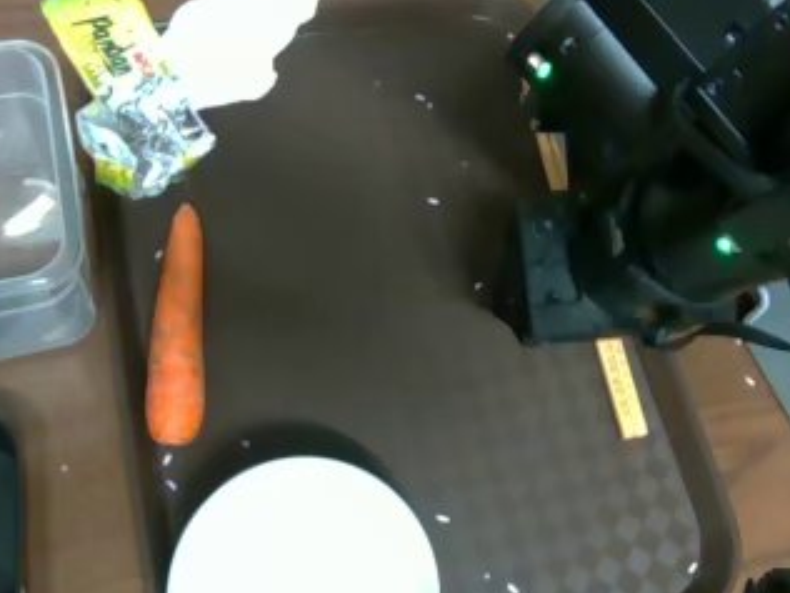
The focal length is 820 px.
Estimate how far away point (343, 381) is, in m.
0.441
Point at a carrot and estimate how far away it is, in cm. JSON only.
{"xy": [178, 394], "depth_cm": 40.5}
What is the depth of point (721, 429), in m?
0.456
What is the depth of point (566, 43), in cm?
26.2
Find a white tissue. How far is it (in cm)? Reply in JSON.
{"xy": [233, 26], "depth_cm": 49.1}
